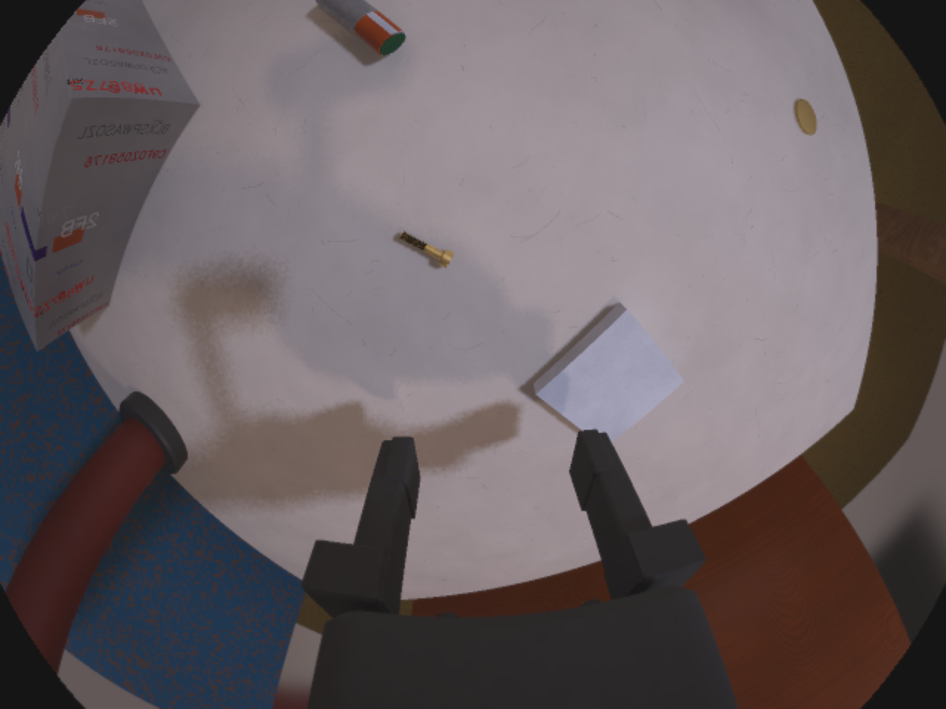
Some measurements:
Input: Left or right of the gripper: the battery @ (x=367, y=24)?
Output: left
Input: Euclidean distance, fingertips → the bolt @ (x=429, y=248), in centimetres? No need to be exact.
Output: roughly 9 centimetres
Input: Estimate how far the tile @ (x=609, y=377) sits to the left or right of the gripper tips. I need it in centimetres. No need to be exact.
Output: 6 centimetres to the right
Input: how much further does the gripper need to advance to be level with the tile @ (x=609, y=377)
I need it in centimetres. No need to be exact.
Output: roughly 3 centimetres
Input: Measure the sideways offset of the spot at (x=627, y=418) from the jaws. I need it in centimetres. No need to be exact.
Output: 8 centimetres to the right
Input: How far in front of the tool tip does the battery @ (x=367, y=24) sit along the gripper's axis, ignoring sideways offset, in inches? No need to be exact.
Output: roughly 1 inch
